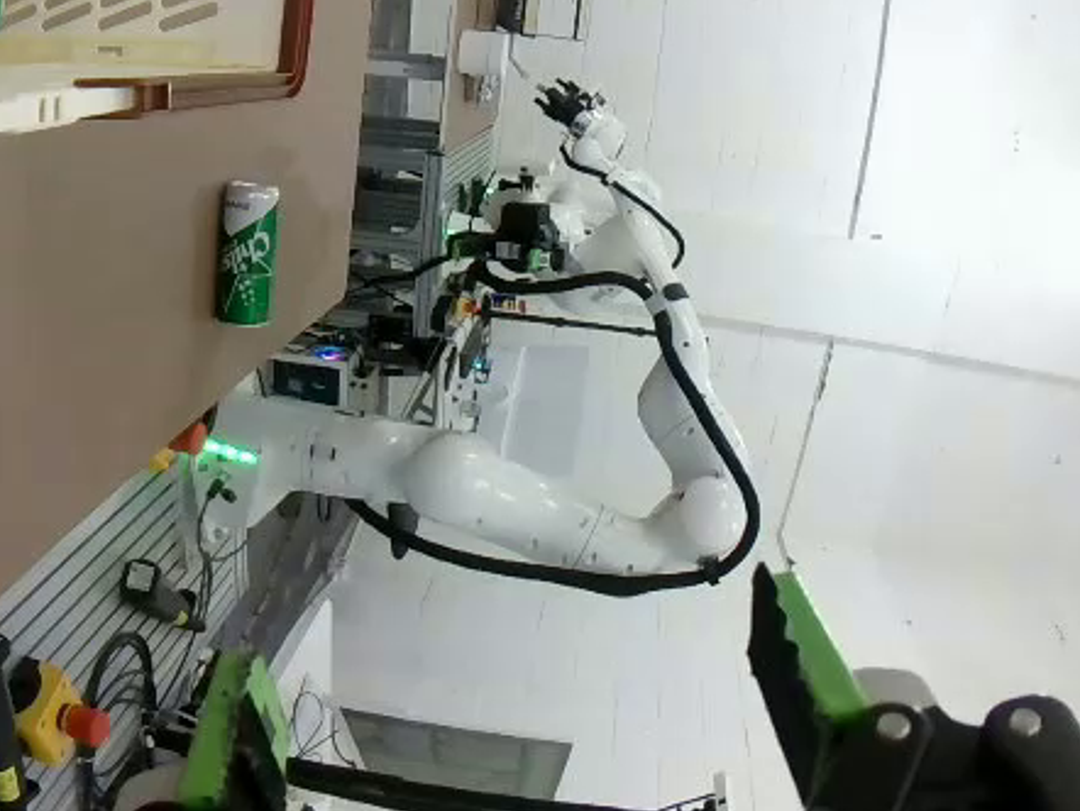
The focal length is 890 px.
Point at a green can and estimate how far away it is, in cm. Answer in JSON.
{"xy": [248, 250], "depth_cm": 80.1}
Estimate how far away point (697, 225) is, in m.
4.355
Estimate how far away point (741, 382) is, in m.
4.587
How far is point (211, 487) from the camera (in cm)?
110.6
